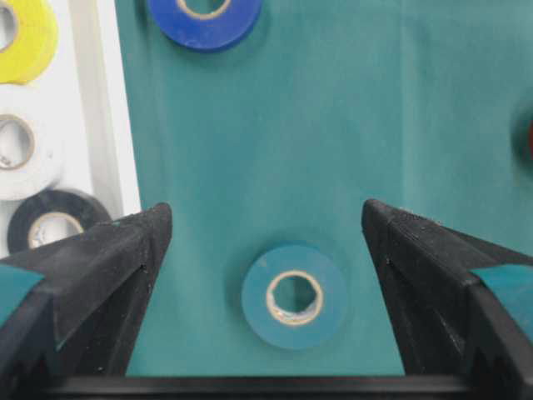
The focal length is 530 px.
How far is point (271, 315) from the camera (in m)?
0.36
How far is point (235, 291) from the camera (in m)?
0.38
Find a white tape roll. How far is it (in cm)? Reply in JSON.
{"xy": [30, 149], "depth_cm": 35.1}
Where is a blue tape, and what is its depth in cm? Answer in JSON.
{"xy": [215, 33], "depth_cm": 34.6}
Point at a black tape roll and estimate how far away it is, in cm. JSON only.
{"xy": [77, 204], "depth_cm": 35.3}
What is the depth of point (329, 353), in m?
0.38
